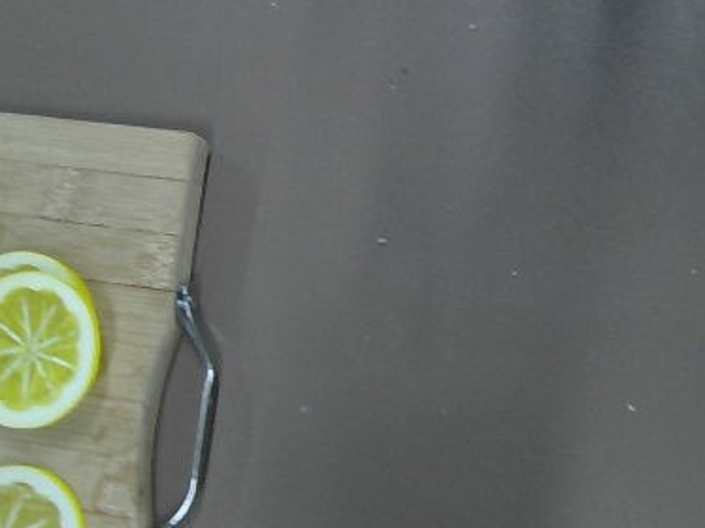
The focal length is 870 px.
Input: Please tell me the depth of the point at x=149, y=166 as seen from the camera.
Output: About 0.364m.
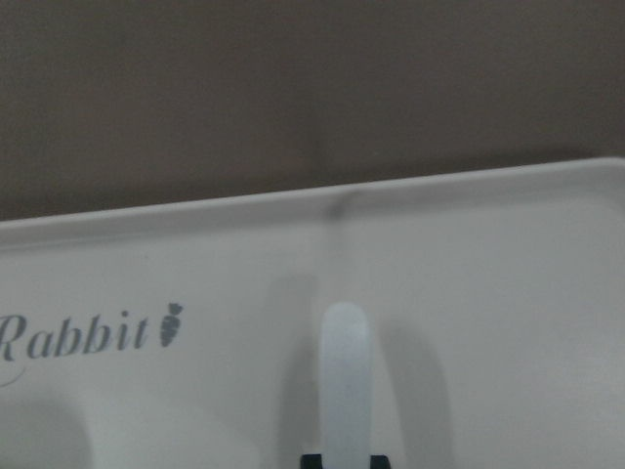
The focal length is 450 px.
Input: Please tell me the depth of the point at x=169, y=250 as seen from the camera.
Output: About 0.173m.
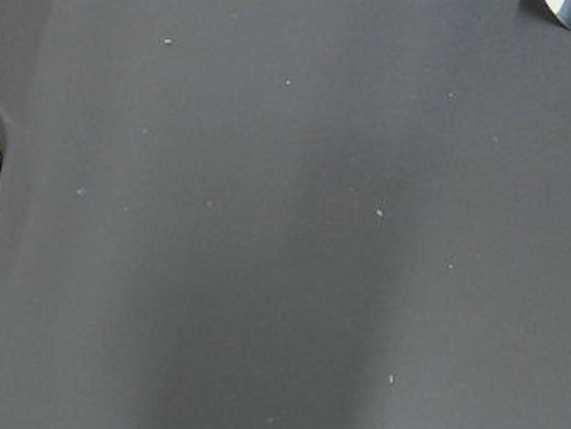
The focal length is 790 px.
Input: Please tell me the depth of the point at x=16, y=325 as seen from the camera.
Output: About 0.359m.
